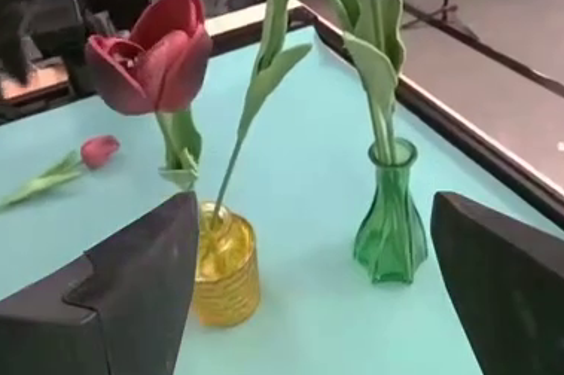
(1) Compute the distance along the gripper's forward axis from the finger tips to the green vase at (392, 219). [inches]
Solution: ~9.7 inches
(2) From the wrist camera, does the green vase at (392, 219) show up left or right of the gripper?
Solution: Right
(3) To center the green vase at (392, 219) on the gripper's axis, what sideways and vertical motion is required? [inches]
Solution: Right 3.1 inches, down 5.9 inches
